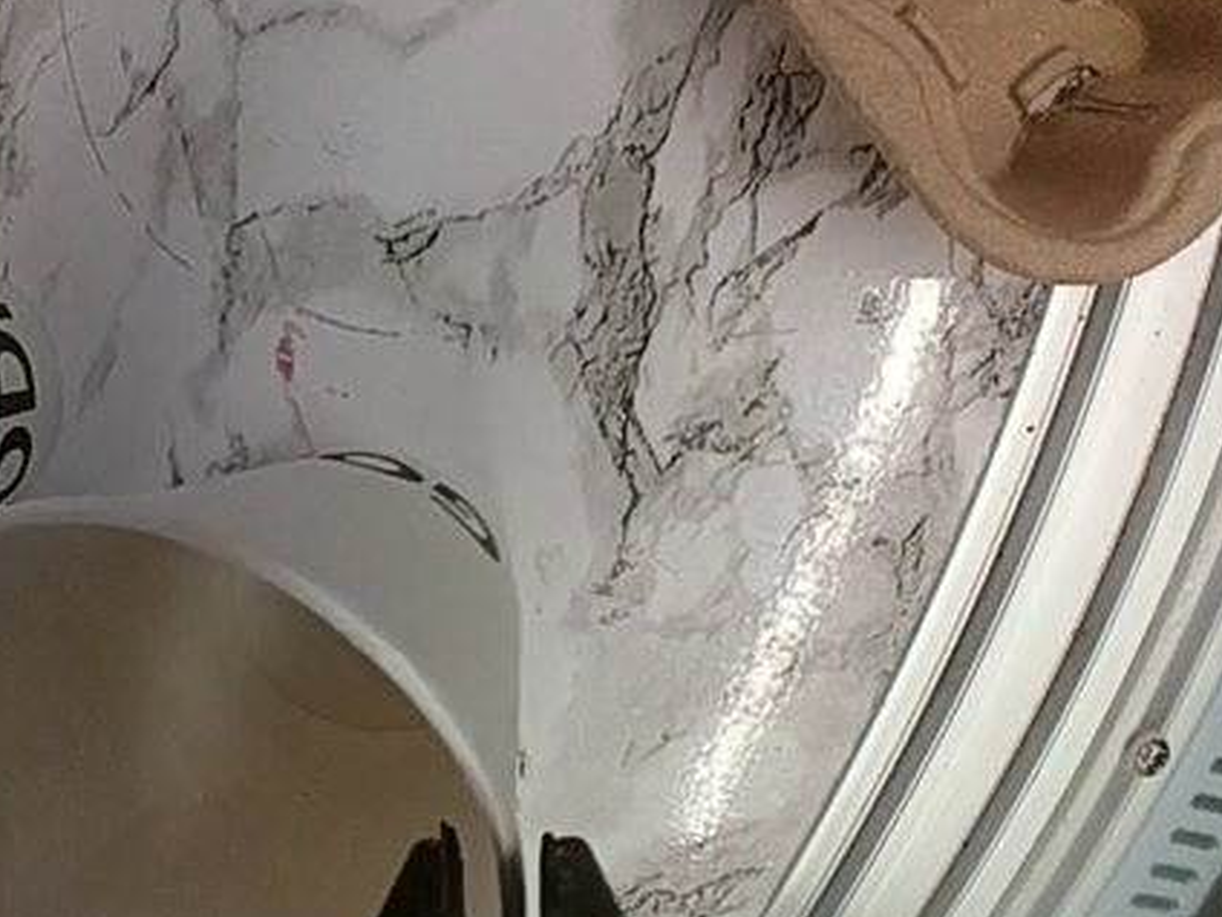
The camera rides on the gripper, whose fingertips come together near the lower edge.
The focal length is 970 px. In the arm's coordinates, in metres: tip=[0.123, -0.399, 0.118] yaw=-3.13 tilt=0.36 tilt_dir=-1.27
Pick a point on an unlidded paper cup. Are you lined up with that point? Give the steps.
Unlidded paper cup: pixel (159, 731)
Spot straight below the gripper: (558, 585)
Offset right in the image ≈ -0.065 m
Offset up in the image ≈ -0.013 m
Image right, in the arm's axes = (cos(yaw), sin(yaw)) = (cos(-3.13), sin(-3.13)) = (-1.000, -0.012)
Image up, in the arm's axes = (-sin(yaw), cos(yaw)) = (0.012, -1.000)
Move = offset right × image right + offset up × image up = -0.065 × (-1.000, -0.012) + (-0.013) × (0.012, -1.000) = (0.065, 0.014) m
Goal = tip + move = (0.123, -0.399) + (0.065, 0.014) = (0.188, -0.385) m
Length of the move = √(0.065² + 0.014²) = 0.066 m
Lined up (within 0.02 m)? 0.066 ≥ 0.02, so no
